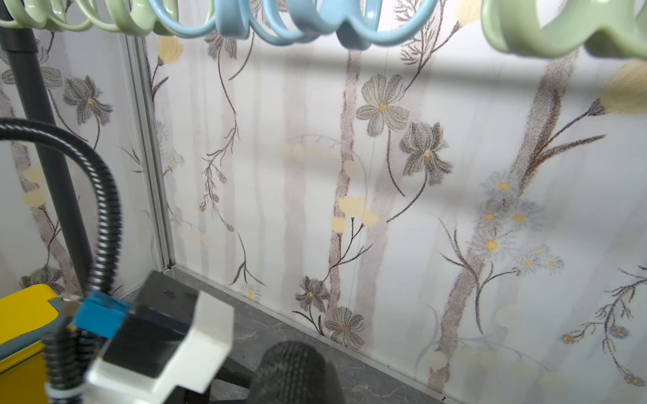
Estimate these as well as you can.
**Question:** the yellow box seen at (14, 318) further than 80 centimeters from cam
(A) Yes (B) No
**Answer:** B

**Question:** Say which is more distant from the camera: point (552, 77) or point (531, 347).
(A) point (552, 77) (B) point (531, 347)
**Answer:** B

**Question:** how far away is point (73, 226) from the camera in this shot
(A) 32.8 centimeters (B) 8.0 centimeters (C) 16.2 centimeters
**Answer:** A

